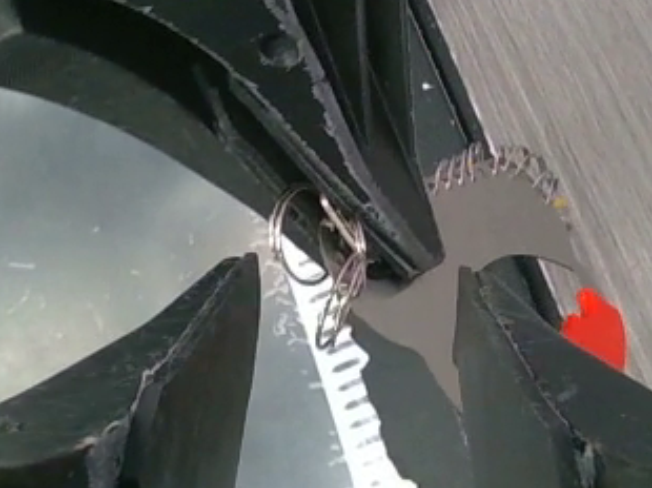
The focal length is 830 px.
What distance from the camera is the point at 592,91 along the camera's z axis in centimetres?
45.1

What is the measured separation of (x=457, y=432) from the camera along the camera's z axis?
44.2 centimetres

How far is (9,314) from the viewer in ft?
1.86

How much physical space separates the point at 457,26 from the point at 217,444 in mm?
419

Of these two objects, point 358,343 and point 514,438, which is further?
point 358,343

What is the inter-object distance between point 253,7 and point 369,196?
5.8 cm

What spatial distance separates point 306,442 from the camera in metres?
0.47

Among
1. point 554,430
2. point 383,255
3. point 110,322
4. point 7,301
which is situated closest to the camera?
point 554,430

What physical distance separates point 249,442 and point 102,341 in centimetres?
11.9

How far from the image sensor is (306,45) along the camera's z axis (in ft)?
0.52

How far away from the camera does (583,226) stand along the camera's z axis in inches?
17.30

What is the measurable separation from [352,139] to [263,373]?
0.33 metres

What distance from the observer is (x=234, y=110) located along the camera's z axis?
177 millimetres

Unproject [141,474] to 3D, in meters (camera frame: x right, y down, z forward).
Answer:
(-0.017, 0.021, 0.078)

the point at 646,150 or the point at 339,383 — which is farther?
the point at 339,383

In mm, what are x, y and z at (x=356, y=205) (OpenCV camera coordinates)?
(7, -9, 189)

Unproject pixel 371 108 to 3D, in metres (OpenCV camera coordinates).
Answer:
(0.011, -0.032, 0.195)

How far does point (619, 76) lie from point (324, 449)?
10.44 inches

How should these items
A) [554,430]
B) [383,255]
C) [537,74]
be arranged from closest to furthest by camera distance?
[554,430] → [383,255] → [537,74]

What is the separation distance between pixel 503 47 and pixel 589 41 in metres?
0.05

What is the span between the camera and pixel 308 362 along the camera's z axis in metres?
0.48

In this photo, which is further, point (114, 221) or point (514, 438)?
point (114, 221)

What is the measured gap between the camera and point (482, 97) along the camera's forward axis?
1.560 ft
